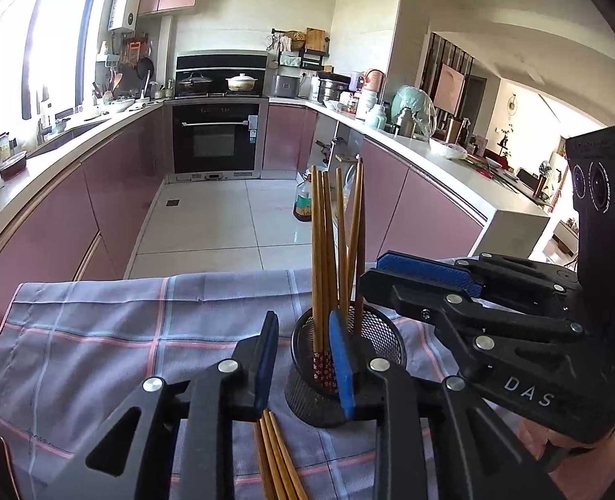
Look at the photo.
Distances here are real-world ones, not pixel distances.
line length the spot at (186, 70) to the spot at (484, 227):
2.57 m.
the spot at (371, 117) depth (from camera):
1.30 m.
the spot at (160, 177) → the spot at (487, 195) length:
2.23 m.
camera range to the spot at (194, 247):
1.44 m.
